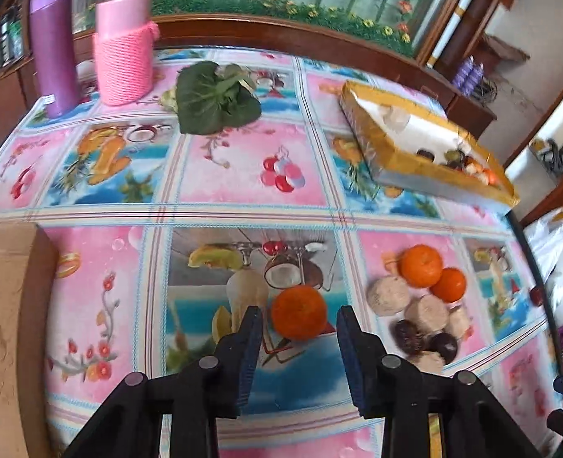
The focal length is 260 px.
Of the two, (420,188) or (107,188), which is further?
(420,188)

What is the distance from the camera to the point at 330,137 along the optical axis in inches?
11.23

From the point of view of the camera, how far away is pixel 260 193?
0.211 metres

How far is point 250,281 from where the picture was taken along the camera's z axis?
166mm

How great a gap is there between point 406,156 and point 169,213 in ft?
0.699

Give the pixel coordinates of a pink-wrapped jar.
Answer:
(124,49)

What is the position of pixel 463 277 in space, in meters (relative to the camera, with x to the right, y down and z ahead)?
(0.153, 0.038, 0.173)

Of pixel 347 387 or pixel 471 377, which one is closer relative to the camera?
pixel 471 377

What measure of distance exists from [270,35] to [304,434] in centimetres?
120.9

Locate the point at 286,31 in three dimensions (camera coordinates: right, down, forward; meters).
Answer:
(0.003, -0.845, 0.851)

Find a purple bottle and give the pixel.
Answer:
(54, 53)

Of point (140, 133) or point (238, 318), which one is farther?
point (140, 133)

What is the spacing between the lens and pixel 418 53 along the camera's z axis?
96.2cm

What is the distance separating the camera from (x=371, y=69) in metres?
1.032

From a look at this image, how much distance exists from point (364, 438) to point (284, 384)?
0.067 m

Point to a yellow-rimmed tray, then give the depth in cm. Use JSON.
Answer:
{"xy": [422, 170], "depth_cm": 22.7}

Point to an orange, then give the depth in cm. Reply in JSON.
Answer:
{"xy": [298, 311], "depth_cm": 13.6}

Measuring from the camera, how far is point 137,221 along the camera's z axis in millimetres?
173

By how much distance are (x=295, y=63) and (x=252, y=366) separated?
440 mm

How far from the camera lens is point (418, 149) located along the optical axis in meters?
0.330

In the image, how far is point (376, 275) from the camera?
7.41 inches
